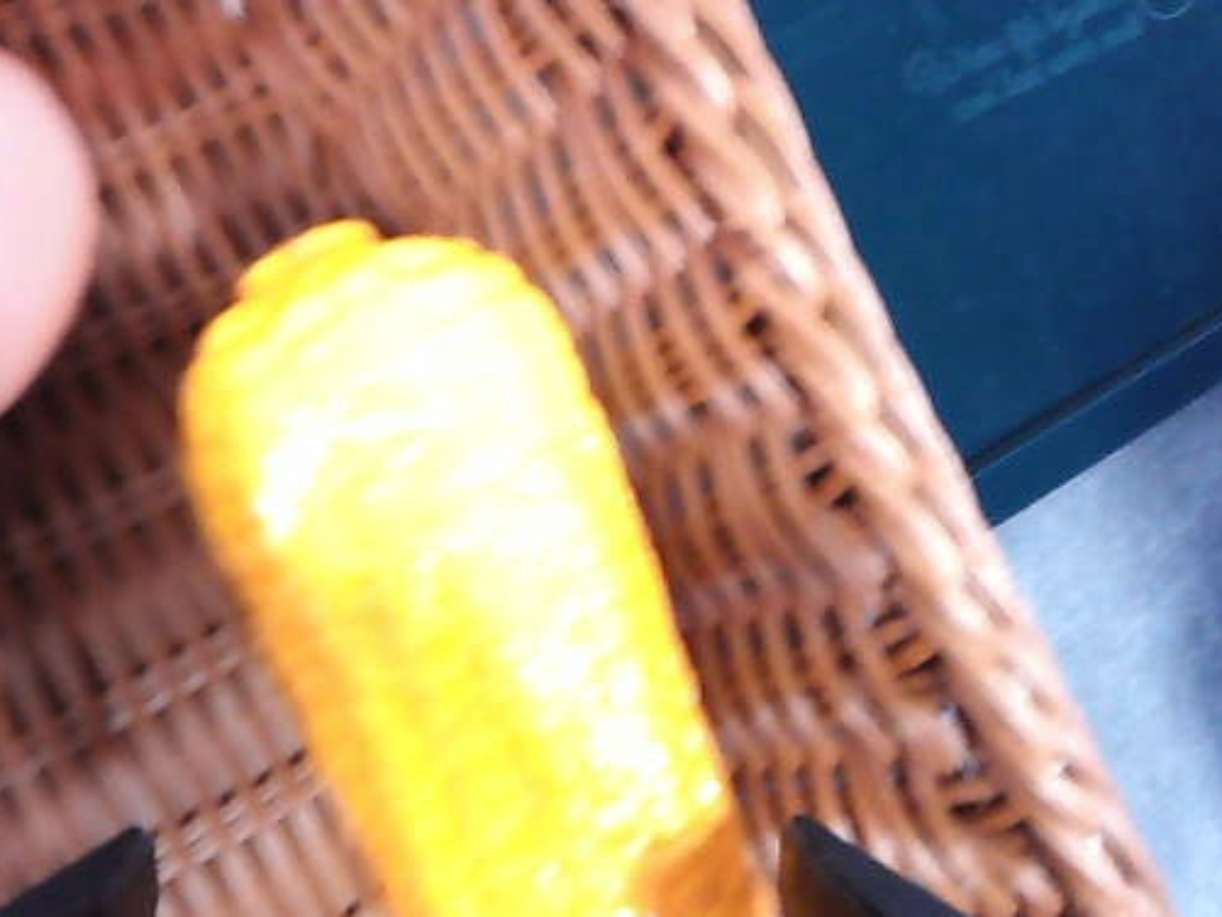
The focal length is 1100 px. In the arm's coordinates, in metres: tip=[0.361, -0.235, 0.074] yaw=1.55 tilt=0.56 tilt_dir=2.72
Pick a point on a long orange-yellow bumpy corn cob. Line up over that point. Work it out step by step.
Long orange-yellow bumpy corn cob: pixel (491, 759)
Spot straight below the gripper: (480, 853)
Error right in the image ≈ 0.000 m
Error up in the image ≈ 0.010 m
Image right, in the arm's axes = (cos(yaw), sin(yaw)) = (cos(1.55), sin(1.55)) = (0.021, 1.000)
Image up, in the arm's axes = (-sin(yaw), cos(yaw)) = (-1.000, 0.021)
Move = error right · image right + error up · image up = 0.000 · (0.021, 1.000) + 0.010 · (-1.000, 0.021) = (-0.010, 0.000) m
New position = tip + move = (0.361, -0.235) + (-0.010, 0.000) = (0.351, -0.235) m
Distance to move = √((-0.010)² + 0.000²) = 0.010 m
Lined up already (within 0.02 m)? 0.010 < 0.02, so yes
